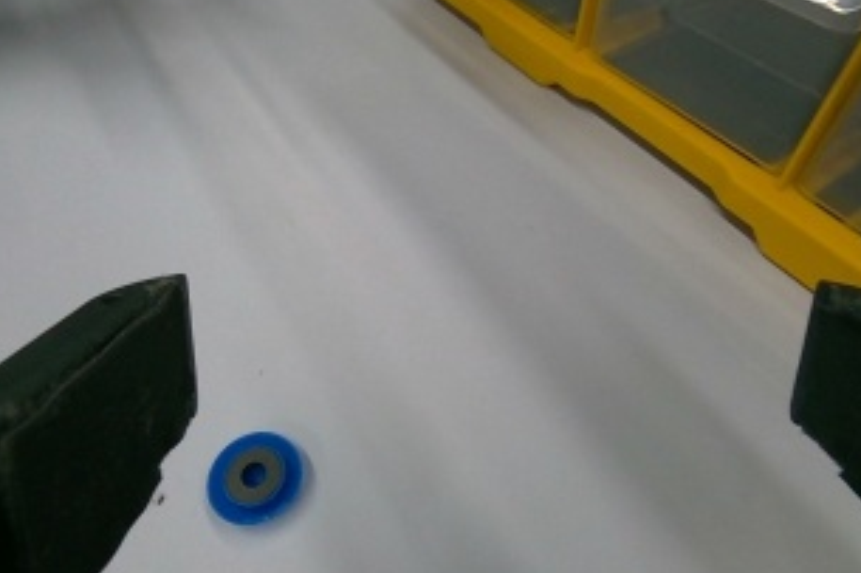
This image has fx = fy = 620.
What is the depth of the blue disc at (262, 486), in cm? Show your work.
Real size ≈ 2.8 cm
Edge pixels: (225, 449), (285, 509)
Size in the image = √((285 - 225)² + (509 - 449)²) = 85 px
Depth = focal length × real size / size in the image = 620 × 2.8 / 85 = 20.4 cm
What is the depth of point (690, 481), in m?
0.197
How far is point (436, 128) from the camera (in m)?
0.315
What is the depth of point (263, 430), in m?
0.209
